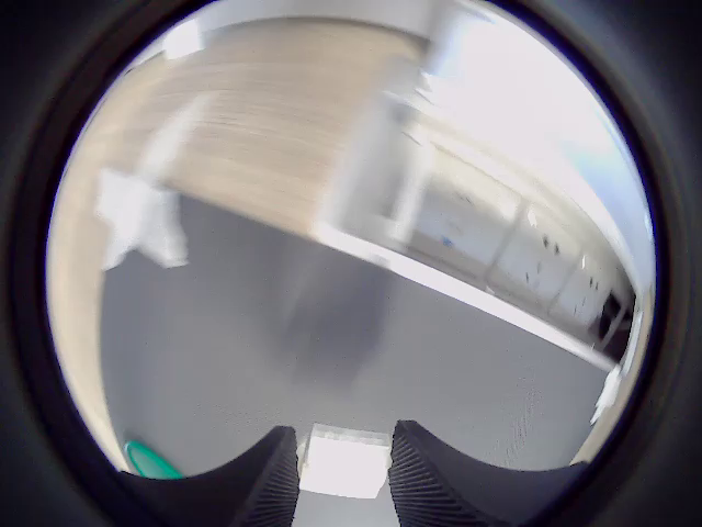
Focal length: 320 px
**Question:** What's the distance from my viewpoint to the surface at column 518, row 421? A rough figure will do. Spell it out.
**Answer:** Eleven centimetres.

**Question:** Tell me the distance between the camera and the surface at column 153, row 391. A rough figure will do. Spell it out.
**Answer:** Eleven centimetres.

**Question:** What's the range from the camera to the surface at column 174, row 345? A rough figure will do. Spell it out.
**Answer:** Eleven centimetres.

